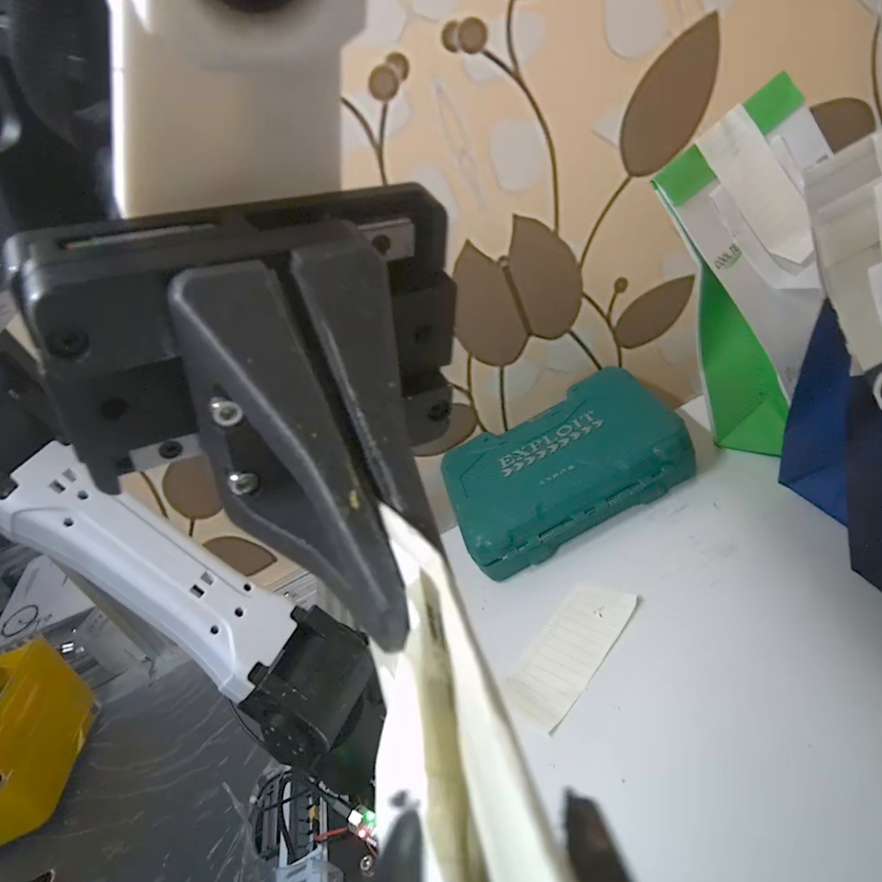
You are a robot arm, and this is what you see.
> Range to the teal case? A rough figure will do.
654 mm
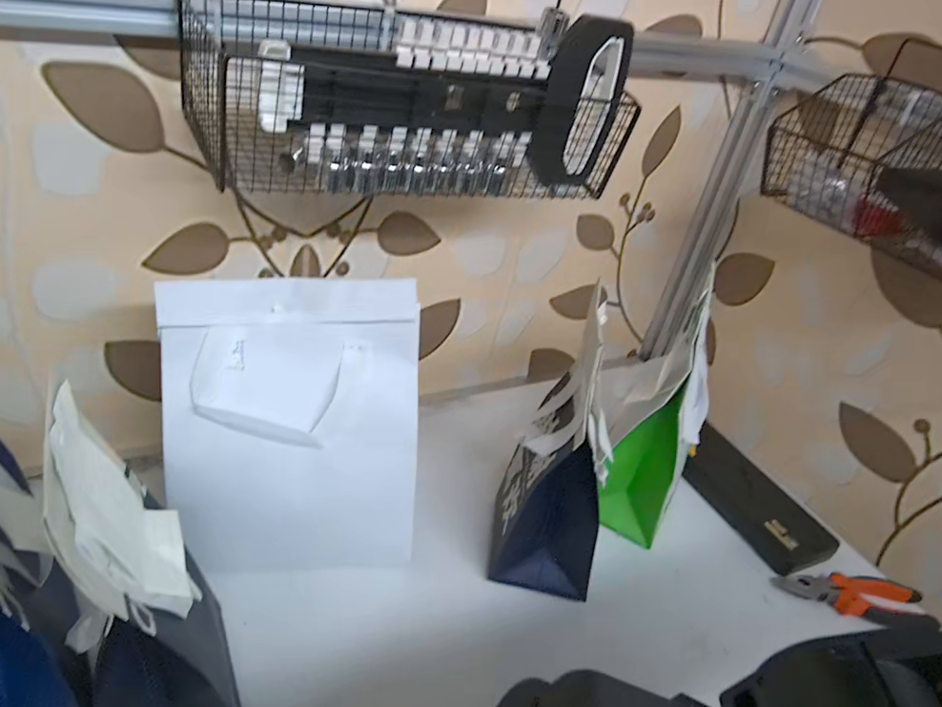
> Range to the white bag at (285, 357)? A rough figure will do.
565 mm
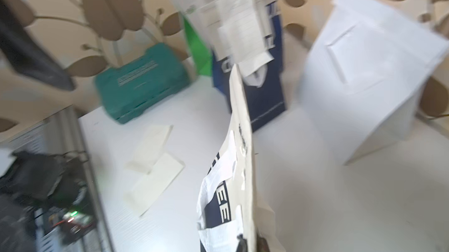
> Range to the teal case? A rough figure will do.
614 mm
